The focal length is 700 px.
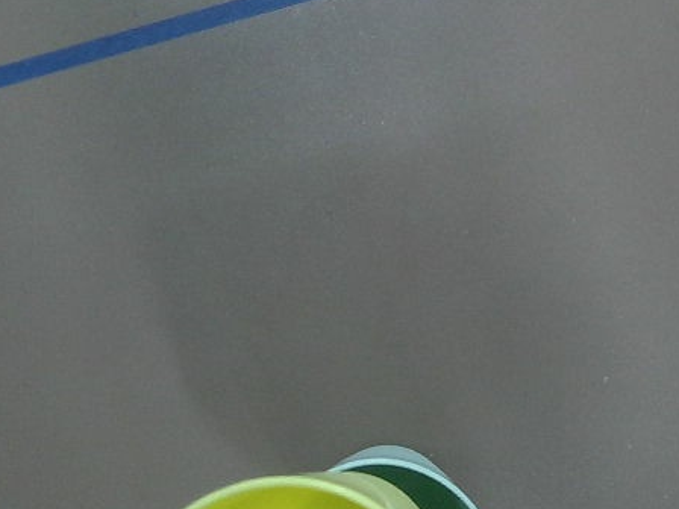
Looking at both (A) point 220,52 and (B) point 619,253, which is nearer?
(B) point 619,253

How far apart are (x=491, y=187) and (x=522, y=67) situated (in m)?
0.059

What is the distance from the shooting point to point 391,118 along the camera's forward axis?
1.079 feet

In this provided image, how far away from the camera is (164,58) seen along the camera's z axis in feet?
1.120

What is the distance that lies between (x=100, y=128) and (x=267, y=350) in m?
0.132

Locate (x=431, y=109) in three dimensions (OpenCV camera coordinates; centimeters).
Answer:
(4.3, -6.8, 32.8)

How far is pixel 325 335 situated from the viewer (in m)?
0.322

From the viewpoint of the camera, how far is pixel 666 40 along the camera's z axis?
320mm

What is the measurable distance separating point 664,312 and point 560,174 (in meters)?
0.079

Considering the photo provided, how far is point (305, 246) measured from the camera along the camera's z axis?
0.327m

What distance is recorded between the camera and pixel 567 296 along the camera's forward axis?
12.36 inches

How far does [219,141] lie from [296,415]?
0.435 ft

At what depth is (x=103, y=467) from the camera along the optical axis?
32.5 centimetres

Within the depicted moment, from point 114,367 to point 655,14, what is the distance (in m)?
0.302

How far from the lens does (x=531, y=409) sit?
310 millimetres

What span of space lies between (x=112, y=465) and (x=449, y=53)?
246 millimetres

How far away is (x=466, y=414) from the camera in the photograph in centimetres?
31.3

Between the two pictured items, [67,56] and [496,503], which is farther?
[67,56]

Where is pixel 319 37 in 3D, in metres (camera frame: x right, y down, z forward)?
(-0.009, -0.103, 0.336)

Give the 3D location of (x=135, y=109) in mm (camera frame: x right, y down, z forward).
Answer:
(-96, -68, 340)
